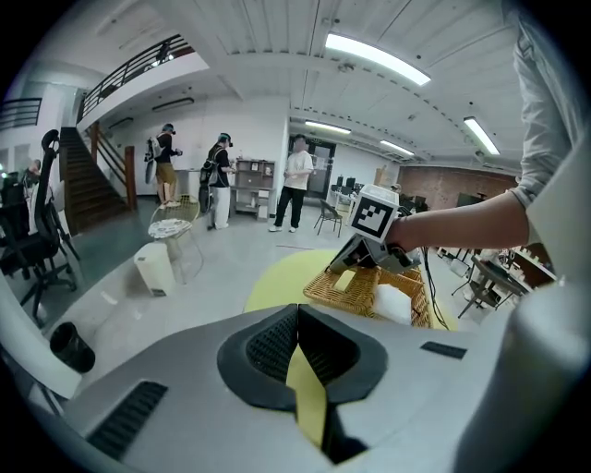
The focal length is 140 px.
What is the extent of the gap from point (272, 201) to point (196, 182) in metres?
1.740

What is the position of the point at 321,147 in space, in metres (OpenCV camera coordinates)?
(0.953, -3.213, 4.543)

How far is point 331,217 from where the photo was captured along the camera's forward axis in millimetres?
2615

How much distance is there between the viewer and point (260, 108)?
2314 mm

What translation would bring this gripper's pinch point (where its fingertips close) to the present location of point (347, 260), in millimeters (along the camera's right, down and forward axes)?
(94, -3, 150)

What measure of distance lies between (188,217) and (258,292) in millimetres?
2277

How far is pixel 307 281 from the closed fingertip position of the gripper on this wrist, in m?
0.289

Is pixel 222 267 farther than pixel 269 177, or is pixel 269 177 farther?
pixel 269 177

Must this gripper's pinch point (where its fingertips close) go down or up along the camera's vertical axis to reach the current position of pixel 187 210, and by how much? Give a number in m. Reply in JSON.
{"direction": "up", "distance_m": 0.518}

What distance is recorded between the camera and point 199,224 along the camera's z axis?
1925 mm

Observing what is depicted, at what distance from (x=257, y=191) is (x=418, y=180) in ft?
17.368

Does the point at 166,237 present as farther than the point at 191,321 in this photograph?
Yes

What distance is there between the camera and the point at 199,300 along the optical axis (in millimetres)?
979

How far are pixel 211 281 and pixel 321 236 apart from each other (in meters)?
2.036

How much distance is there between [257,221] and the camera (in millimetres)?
2916

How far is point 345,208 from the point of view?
413.9cm

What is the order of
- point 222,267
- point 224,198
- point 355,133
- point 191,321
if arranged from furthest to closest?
point 355,133 → point 224,198 → point 222,267 → point 191,321

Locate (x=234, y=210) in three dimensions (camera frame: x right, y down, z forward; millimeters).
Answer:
(-1415, -578, 3021)

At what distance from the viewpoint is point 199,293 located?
41.18 inches

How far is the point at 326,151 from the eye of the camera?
4.599 m

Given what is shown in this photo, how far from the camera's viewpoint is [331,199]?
16.614 feet

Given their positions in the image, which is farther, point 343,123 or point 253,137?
point 343,123

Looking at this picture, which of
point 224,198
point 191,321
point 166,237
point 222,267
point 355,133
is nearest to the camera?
point 191,321

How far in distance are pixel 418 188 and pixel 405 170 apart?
41.24 inches

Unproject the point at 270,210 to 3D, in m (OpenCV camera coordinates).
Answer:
(-0.604, -0.593, 3.222)

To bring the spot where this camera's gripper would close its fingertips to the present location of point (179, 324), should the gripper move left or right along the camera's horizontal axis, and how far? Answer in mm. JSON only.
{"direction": "left", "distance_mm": 858}

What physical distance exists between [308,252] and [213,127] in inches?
141.43
